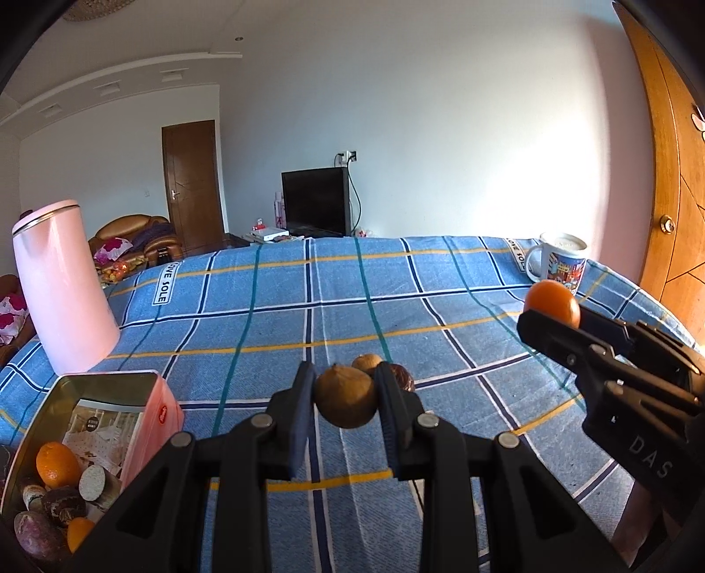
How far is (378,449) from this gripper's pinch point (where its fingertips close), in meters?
0.08

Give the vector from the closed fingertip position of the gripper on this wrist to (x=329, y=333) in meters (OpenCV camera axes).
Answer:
(-0.017, 0.001, 0.168)

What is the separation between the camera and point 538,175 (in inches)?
32.82

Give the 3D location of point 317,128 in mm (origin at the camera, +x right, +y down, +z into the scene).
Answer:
(-208, -1315, 1742)

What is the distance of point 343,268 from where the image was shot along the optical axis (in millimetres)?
388

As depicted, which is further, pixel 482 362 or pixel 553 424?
pixel 482 362

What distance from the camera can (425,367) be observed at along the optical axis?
243mm

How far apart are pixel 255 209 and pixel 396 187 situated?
2140 millimetres

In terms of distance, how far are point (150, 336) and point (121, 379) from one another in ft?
0.47

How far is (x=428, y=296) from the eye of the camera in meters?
0.36

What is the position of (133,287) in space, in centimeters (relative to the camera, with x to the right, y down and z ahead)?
(-36.5, -2.5, 36.0)

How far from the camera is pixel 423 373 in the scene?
23.6 cm

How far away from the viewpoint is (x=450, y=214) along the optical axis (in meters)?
1.24

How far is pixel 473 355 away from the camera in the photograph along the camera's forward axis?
0.826 ft

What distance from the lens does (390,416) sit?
0.08 meters

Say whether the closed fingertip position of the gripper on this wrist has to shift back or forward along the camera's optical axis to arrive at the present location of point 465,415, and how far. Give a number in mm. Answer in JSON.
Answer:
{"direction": "forward", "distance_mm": 55}

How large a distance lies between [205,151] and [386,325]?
4.47 meters

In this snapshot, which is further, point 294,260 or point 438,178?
point 438,178

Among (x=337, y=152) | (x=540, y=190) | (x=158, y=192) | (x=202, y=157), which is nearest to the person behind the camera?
(x=540, y=190)

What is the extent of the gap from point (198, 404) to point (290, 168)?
7.822ft

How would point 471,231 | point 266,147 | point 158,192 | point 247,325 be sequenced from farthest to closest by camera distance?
1. point 158,192
2. point 266,147
3. point 471,231
4. point 247,325

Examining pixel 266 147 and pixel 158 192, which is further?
pixel 158 192

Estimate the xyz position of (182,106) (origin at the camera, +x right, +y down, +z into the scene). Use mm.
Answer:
(-2483, -2974, 2732)

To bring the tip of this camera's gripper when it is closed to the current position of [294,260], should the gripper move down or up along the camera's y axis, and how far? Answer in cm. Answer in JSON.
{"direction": "up", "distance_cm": 9.6}

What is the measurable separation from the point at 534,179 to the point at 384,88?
0.98 m

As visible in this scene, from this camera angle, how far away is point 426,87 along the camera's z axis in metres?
1.02

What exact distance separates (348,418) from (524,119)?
1.31 m
